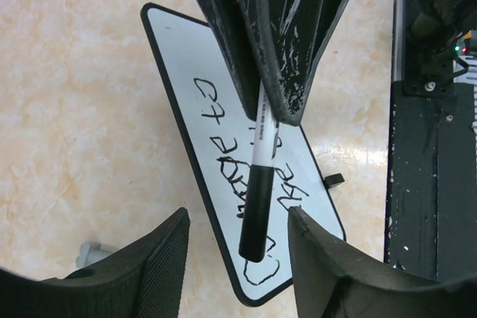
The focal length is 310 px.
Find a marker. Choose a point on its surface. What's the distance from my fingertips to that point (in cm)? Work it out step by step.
Where the fingertips would meet: pixel (239, 215), depth ~ 14.9 cm
Marker: pixel (252, 248), depth ~ 13.9 cm
Forward = object depth - fingertip depth = 13.9 - 14.9 = -1.0 cm
Right of the fingertips ~ 0.6 cm
Down from the fingertips ~ 1.3 cm
Total distance = sqrt(forward**2 + right**2 + down**2) = sqrt((-1.0)**2 + 0.6**2 + 1.3**2) = 1.7 cm
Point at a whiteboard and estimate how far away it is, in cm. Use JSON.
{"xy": [215, 126], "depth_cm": 30.2}
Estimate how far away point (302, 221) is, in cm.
11.9
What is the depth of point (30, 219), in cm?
44.6
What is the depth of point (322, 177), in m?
0.417
